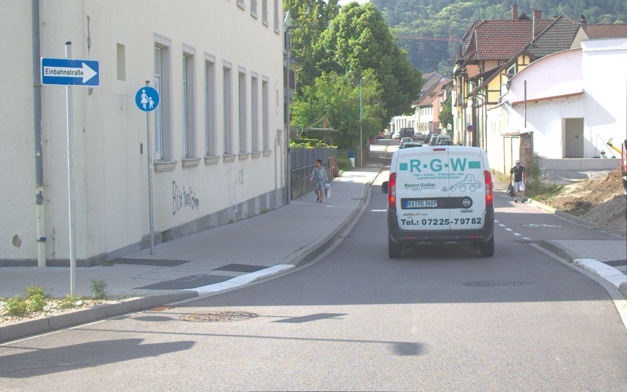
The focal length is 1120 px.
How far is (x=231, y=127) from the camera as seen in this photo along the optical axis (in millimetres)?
26847

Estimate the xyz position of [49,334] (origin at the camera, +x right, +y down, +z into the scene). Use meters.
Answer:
(-2.42, 1.30, 10.33)

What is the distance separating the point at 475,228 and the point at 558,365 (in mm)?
9490

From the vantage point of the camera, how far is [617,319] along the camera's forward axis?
10489 mm

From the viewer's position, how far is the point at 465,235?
1761cm

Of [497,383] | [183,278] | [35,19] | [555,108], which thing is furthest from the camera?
[555,108]

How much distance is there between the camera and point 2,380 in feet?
26.5

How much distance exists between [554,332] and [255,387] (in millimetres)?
3215

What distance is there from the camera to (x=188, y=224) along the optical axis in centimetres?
2201

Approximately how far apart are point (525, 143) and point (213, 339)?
43.5 m

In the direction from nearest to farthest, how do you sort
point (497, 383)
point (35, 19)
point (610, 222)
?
point (497, 383) < point (35, 19) < point (610, 222)

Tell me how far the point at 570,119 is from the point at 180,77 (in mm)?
39713

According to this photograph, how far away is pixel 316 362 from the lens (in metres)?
8.49

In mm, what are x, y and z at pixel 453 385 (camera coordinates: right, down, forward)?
(963, 1303, 7570)

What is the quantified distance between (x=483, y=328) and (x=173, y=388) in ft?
11.6

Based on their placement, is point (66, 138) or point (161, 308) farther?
point (66, 138)

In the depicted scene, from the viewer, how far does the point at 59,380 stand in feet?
26.5

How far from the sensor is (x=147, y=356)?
8983mm

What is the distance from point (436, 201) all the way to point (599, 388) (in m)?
10.3

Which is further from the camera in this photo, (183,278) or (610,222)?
(610,222)

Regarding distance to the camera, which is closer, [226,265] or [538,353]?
[538,353]

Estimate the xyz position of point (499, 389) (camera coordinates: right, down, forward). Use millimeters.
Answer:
(1255, 1304, 7453)

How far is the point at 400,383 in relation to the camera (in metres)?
7.73
